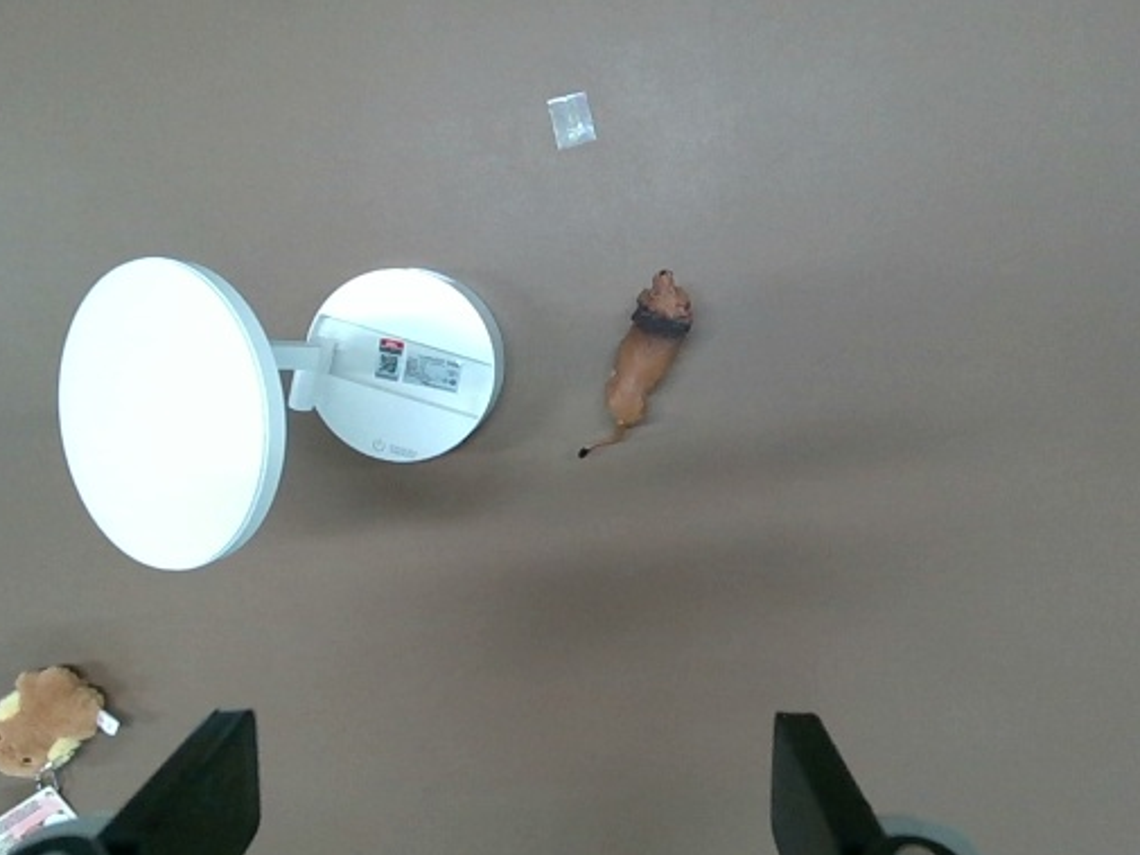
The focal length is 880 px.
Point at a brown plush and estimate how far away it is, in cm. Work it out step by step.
Location: (32, 732)
Edge pixels: (10, 695), (74, 752)
Size in the image = sqrt((74 - 10)^2 + (752 - 695)^2) = 86 px
True size: about 5.8 cm
Distance from the camera = focal length * true size / size in the image = 880 * 5.8 / 86 = 59.3 cm
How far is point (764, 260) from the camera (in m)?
0.533
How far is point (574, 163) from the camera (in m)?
0.534
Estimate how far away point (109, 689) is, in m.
0.614
